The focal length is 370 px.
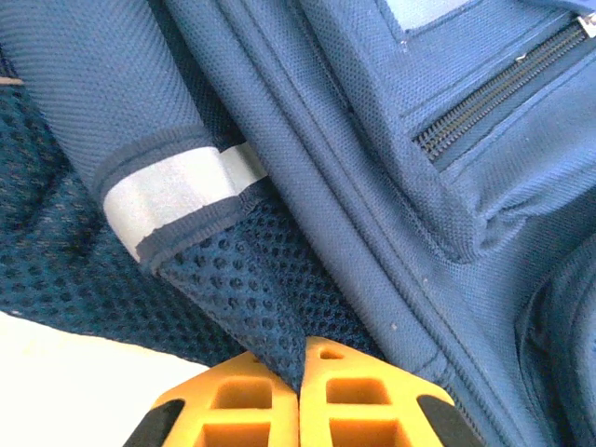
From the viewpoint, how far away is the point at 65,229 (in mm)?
87

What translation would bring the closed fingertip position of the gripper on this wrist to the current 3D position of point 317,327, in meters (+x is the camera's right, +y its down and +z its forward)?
(0.004, -0.007, 0.005)

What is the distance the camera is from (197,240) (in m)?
0.065

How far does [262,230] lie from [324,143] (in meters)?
0.027

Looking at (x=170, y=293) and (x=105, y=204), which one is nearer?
(x=105, y=204)

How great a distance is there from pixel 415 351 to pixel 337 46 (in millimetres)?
77

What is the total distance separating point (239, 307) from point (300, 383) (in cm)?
1.8

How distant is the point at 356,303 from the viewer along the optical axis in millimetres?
92

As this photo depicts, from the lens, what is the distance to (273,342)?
7.0 cm

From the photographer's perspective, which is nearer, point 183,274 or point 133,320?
point 183,274

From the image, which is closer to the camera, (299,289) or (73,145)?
(73,145)

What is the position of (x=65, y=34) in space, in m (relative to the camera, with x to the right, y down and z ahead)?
(-0.041, -0.033, 0.064)

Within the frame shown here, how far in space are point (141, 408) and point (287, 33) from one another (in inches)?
4.52

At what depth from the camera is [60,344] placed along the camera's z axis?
0.106 metres

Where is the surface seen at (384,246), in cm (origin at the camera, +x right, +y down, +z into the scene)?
(2.2, 0.6, 9.2)

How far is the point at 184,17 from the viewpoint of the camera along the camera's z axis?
7.8 centimetres

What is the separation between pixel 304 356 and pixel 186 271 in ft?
0.097

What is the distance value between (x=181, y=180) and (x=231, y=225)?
12mm

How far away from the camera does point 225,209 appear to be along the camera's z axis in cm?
6.8

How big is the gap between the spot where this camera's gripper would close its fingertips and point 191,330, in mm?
30

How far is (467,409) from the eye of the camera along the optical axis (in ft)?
0.319

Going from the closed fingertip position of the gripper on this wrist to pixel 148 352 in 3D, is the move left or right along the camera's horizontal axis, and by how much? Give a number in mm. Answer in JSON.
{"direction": "left", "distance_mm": 48}

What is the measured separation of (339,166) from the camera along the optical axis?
8.7 cm

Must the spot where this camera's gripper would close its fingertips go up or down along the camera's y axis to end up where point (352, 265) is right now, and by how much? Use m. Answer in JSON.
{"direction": "up", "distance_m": 0.024}

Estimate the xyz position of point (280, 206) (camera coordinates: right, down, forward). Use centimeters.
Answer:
(-0.4, -0.5, 9.6)
